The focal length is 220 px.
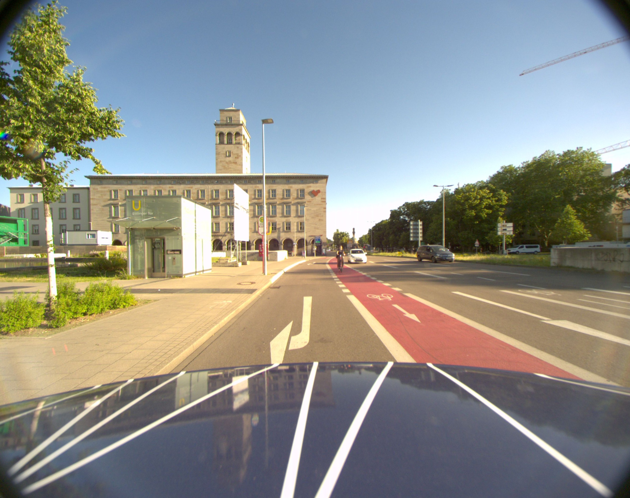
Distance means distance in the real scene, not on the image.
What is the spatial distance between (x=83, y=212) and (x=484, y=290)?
85.1 meters

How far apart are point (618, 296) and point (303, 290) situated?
32.5ft

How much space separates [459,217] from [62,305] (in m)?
64.8

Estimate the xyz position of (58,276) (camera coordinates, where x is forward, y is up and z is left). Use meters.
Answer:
(11.72, -1.33, 13.66)

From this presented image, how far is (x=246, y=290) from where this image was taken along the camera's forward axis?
8711mm

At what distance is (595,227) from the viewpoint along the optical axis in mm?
47801

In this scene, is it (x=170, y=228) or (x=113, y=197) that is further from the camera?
(x=113, y=197)

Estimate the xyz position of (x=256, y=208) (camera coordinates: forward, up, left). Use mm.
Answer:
(55758, 10950, 15055)

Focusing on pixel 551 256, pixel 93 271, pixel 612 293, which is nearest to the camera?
pixel 612 293

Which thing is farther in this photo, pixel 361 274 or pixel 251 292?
pixel 361 274

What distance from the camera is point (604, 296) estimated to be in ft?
22.0

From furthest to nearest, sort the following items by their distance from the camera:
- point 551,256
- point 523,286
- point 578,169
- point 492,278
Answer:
point 578,169 > point 551,256 > point 492,278 > point 523,286

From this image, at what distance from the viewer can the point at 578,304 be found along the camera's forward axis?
5.88 meters

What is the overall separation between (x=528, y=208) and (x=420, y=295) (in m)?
66.6

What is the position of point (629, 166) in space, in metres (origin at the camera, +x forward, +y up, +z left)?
(51.27, 19.63, -72.68)

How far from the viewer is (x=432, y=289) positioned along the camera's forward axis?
8639 mm

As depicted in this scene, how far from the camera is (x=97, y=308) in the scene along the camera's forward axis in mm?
5038

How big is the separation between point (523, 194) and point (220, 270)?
73.8 m

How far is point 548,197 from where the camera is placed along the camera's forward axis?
163 feet

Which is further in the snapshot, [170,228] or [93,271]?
[93,271]

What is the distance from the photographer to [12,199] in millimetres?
57853

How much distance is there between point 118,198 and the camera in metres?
54.9

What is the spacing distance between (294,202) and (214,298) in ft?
166
